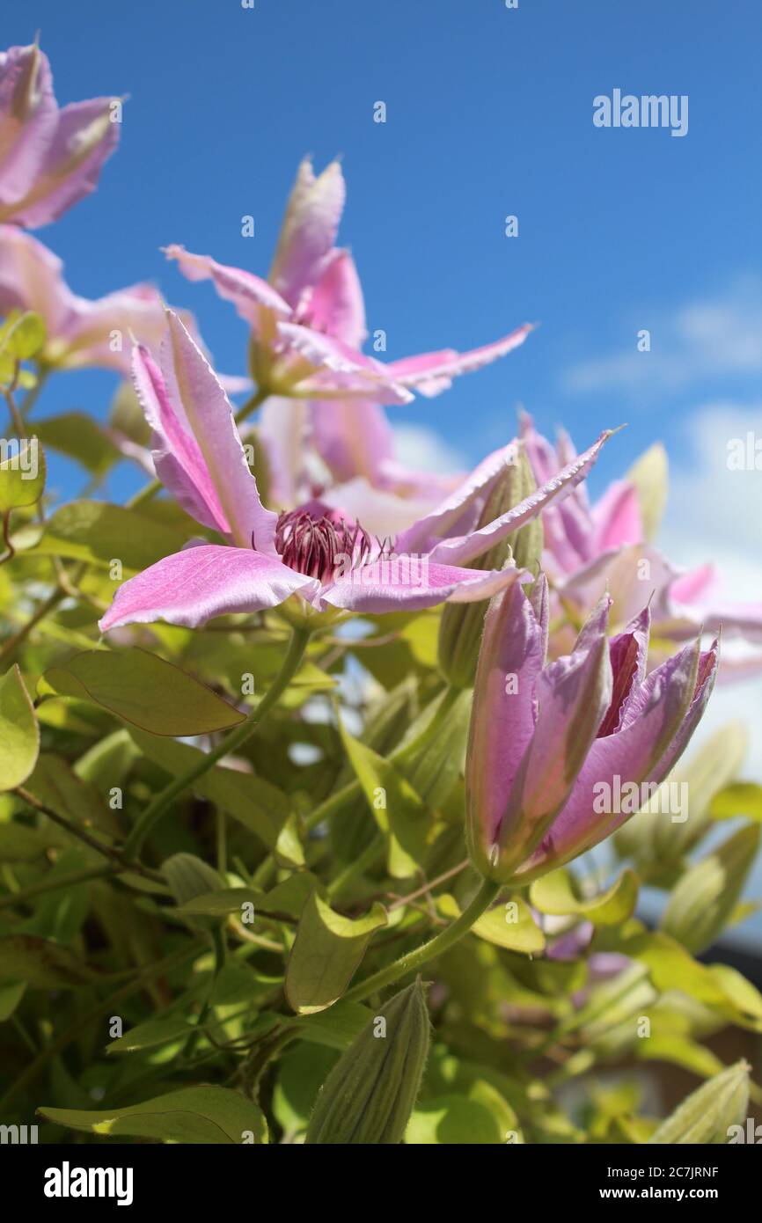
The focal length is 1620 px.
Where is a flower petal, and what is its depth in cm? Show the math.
Location: (501, 712)
Edge pixels: (479, 861), (520, 585)
Size in pixels = sqrt((520 - 479)^2 + (861 - 585)^2) = 279 px
Physical size ≈ 6.2 cm
Distance from the camera = focal length * physical size / size in pixels = 1620 * 6.2 / 279 = 36.0 cm
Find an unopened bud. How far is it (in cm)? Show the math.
Location: (498, 557)
Edge pixels: (449, 681), (523, 447)
Size in pixels = sqrt((523 - 449)^2 + (681 - 447)^2) = 245 px
Physical size ≈ 6.6 cm
Distance from the camera = focal length * physical size / size in pixels = 1620 * 6.6 / 245 = 43.6 cm
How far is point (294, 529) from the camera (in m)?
0.431
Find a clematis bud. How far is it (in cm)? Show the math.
Location: (569, 734)
Edge pixels: (486, 875), (645, 609)
Size in pixels = sqrt((645 - 486)^2 + (875 - 609)^2) = 310 px
Physical size ≈ 6.8 cm
Distance from the camera = focal length * physical size / size in pixels = 1620 * 6.8 / 310 = 35.5 cm
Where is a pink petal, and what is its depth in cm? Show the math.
Location: (558, 739)
Edge pixels: (504, 874), (607, 599)
Size in pixels = sqrt((607 - 504)^2 + (874 - 599)^2) = 294 px
Physical size ≈ 6.4 cm
Distance from the camera = focal length * physical size / size in pixels = 1620 * 6.4 / 294 = 35.3 cm
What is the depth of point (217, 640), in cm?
51.8
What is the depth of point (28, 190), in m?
0.524
